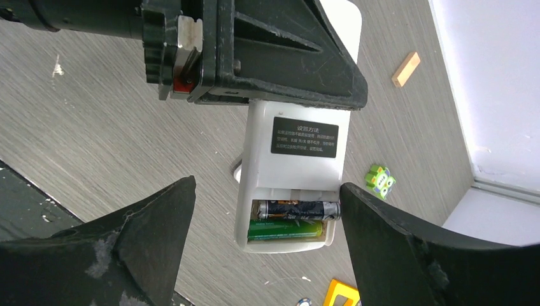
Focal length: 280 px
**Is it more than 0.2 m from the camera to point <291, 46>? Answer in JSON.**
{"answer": false}

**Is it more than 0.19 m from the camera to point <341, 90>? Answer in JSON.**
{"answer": false}

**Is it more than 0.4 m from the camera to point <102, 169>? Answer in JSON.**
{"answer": false}

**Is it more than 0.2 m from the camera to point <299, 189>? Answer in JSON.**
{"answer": false}

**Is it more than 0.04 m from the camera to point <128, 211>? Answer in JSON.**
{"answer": true}

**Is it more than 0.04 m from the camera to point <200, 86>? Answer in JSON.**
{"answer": true}

